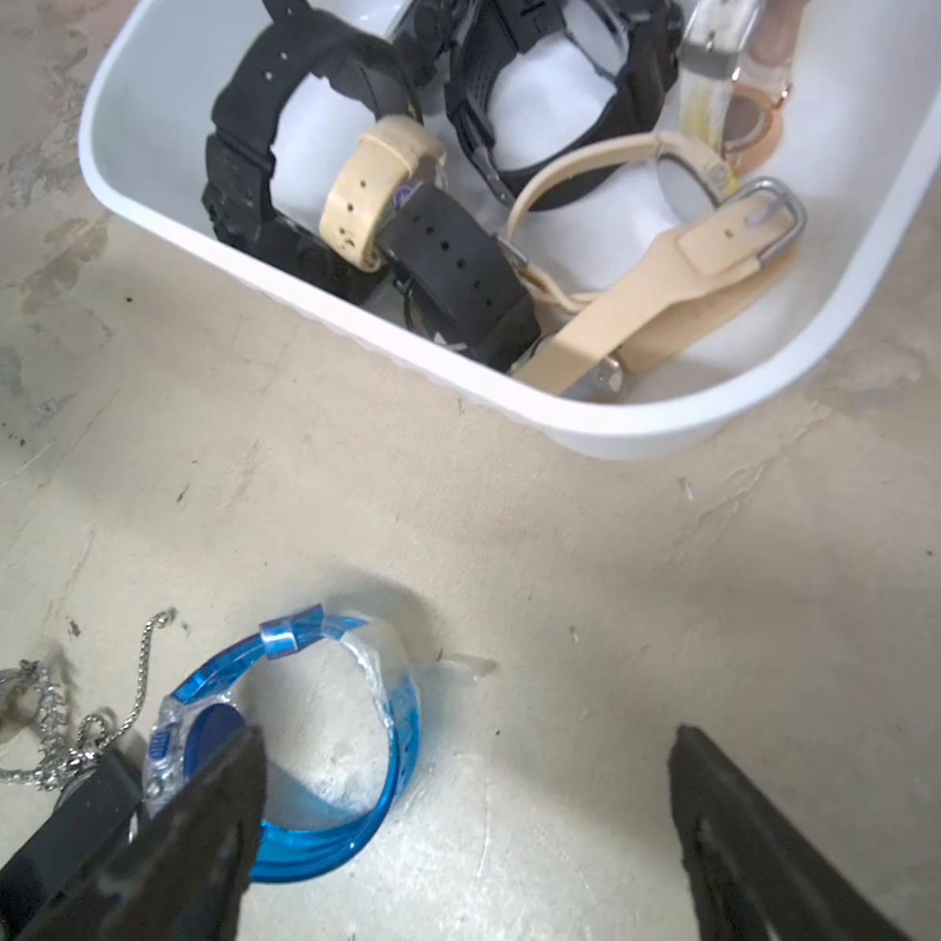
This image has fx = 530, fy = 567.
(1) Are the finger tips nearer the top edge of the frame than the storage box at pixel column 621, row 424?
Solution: No.
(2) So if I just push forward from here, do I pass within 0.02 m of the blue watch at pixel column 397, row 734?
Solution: No
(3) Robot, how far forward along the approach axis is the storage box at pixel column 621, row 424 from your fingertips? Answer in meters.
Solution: Around 0.035 m to go.
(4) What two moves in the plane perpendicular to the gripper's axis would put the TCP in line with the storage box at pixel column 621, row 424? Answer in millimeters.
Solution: It's 29 mm right and 48 mm up in the gripper's frame.
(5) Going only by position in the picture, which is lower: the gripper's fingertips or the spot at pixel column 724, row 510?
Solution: The gripper's fingertips are lower in the picture.
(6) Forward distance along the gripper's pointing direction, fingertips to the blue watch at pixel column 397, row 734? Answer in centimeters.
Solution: 3.9 cm.
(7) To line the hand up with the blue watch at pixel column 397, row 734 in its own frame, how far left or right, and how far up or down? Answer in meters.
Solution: In the gripper's own frame, pointing the fingers straight at the blue watch at pixel column 397, row 734 calls for a shift of 0.021 m left and 0.041 m down.
